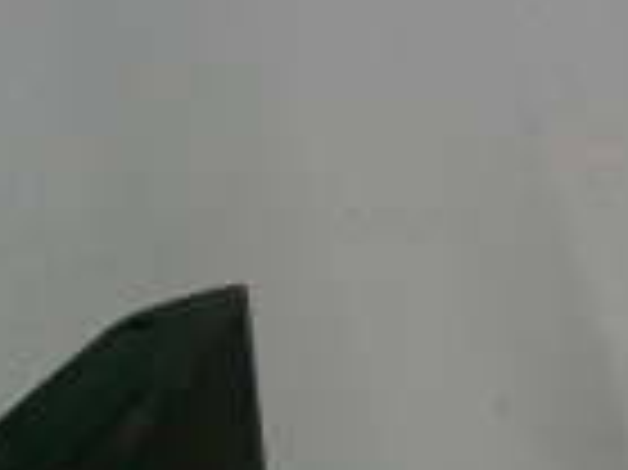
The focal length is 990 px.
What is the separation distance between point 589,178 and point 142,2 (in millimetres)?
120

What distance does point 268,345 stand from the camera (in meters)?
0.238

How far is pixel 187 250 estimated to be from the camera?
24.7 cm

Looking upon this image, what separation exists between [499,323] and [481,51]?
0.223 feet

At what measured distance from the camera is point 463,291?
230 mm

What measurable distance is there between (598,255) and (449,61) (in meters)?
0.061

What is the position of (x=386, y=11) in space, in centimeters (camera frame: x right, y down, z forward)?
(1.9, -5.6, 25.1)

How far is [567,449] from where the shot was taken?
0.216 meters

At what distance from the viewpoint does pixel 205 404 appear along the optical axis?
90 millimetres

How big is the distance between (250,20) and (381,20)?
33mm

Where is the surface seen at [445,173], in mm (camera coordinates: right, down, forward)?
(32, -15, 238)

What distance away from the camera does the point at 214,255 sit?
246 millimetres

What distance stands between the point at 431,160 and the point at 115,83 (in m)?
0.080

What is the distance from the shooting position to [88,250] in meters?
0.253

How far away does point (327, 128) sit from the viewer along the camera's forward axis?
24.7cm

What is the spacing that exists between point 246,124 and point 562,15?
0.270 ft

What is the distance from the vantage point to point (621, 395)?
21.6 centimetres

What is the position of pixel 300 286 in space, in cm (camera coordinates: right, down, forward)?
(-0.2, 1.2, 23.9)
